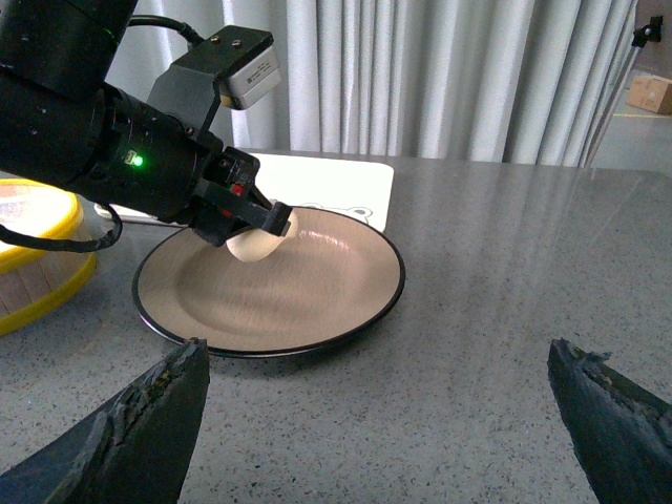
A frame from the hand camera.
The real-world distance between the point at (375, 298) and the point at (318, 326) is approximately 4.8 cm.
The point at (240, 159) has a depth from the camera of 27.6 cm.
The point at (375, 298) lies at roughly 32.0 cm from the camera.
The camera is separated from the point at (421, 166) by 71.5 cm.
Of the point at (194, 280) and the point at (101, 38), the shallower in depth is the point at (101, 38).
